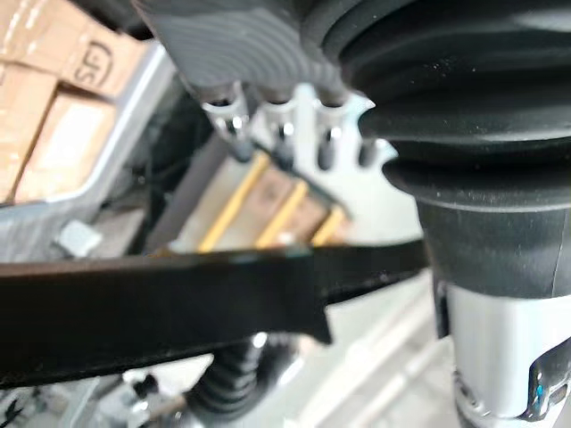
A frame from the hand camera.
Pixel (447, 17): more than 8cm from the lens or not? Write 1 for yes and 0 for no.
0
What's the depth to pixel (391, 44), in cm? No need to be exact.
6cm from the camera.
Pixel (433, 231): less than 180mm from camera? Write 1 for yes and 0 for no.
1
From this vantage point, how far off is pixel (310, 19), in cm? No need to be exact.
7cm.
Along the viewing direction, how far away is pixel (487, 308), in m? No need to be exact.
It's about 0.09m away.
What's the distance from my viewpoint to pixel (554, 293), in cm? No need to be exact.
7cm or so.
